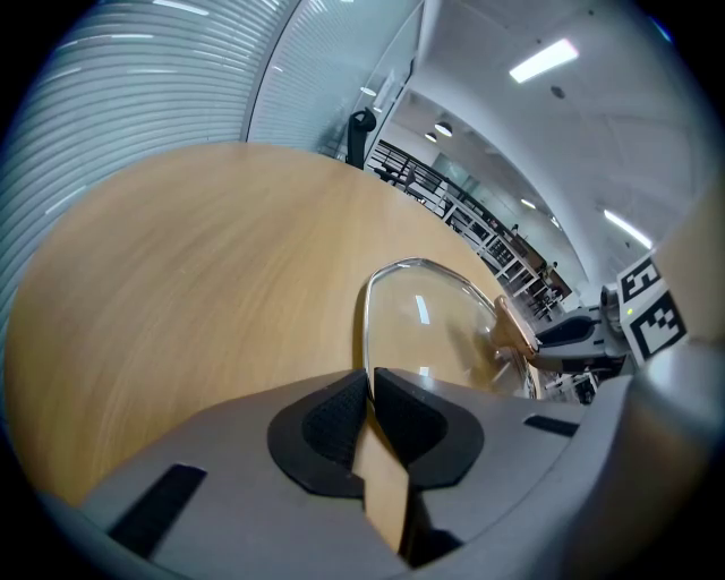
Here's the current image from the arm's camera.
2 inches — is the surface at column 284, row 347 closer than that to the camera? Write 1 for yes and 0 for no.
0

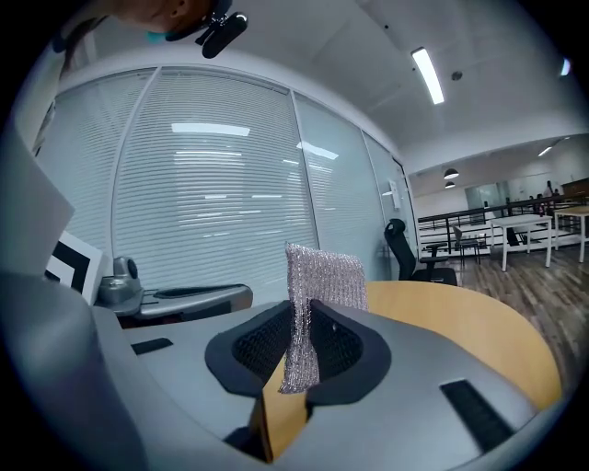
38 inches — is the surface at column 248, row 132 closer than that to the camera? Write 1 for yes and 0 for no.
1

